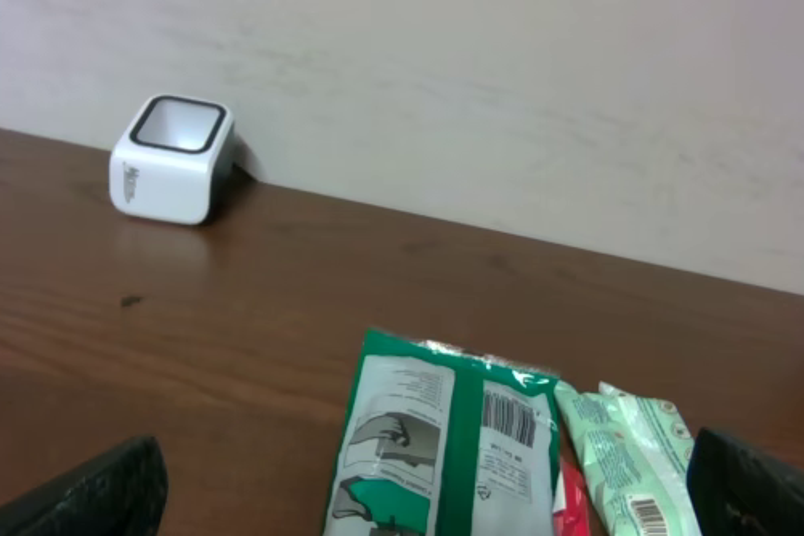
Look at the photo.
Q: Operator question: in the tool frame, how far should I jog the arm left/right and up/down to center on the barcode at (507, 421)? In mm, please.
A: Right: 55 millimetres / down: 139 millimetres.
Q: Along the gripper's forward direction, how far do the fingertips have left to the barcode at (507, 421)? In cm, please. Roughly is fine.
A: 19 centimetres.
